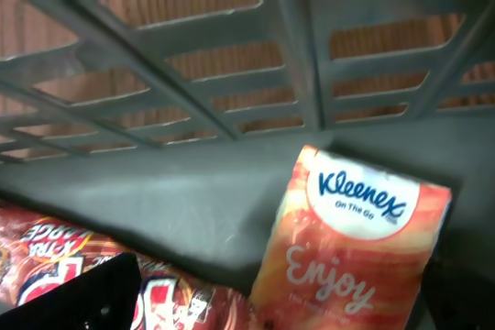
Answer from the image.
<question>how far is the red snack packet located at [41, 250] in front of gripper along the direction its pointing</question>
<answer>0.031 m</answer>
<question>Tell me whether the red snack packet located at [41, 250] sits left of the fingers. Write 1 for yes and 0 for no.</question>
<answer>1</answer>
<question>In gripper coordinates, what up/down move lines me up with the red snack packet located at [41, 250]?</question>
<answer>0.020 m down</answer>
